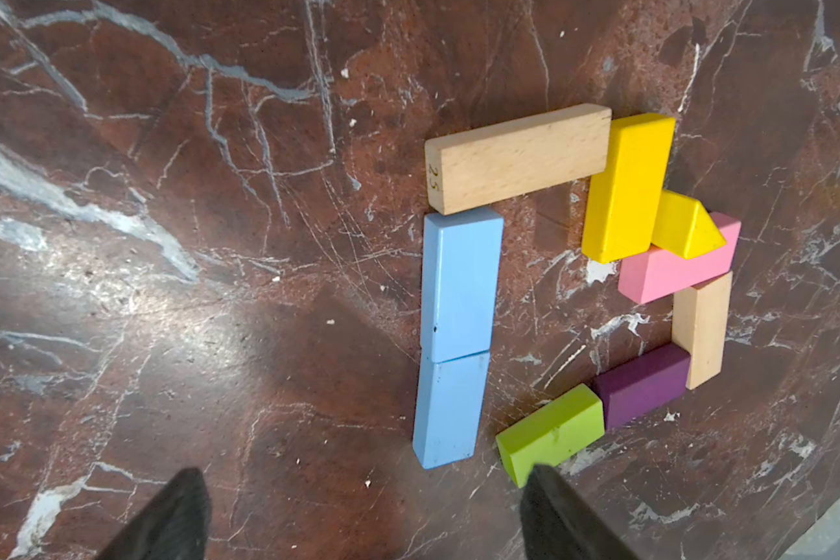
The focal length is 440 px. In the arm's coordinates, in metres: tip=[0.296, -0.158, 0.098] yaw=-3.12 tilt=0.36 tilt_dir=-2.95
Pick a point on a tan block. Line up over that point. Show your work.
Tan block: at (518, 159)
Spot straight below the gripper: (288, 289)
Error right in the image: about 0.089 m
Error up in the image: about 0.045 m
Image right, in the arm's axes = (cos(yaw), sin(yaw)) = (cos(-3.12), sin(-3.12)) = (-1.000, -0.022)
Image up, in the arm's axes = (-sin(yaw), cos(yaw)) = (0.022, -1.000)
Move = error right * image right + error up * image up = 0.089 * (-1.000, -0.022) + 0.045 * (0.022, -1.000) = (-0.088, -0.047) m
Target = tip + move = (0.296, -0.158) + (-0.088, -0.047) = (0.208, -0.205) m
Distance to move = sqrt((-0.088)^2 + (-0.047)^2) = 0.100 m
Lined up to begin with (within 0.02 m)? 0.100 >= 0.02, so no
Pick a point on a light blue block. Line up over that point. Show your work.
Light blue block: at (460, 281)
Spot straight below the gripper: (288, 289)
Error right in the image: about 0.068 m
Error up in the image: about 0.000 m
Image right, in the arm's axes = (cos(yaw), sin(yaw)) = (cos(-3.12), sin(-3.12)) = (-1.000, -0.022)
Image up, in the arm's axes = (-sin(yaw), cos(yaw)) = (0.022, -1.000)
Move = error right * image right + error up * image up = 0.068 * (-1.000, -0.022) + 0.000 * (0.022, -1.000) = (-0.068, -0.001) m
Target = tip + move = (0.296, -0.158) + (-0.068, -0.001) = (0.228, -0.159) m
Distance to move = sqrt((-0.068)^2 + (-0.001)^2) = 0.068 m
Lined up to begin with (within 0.02 m)? 0.068 >= 0.02, so no
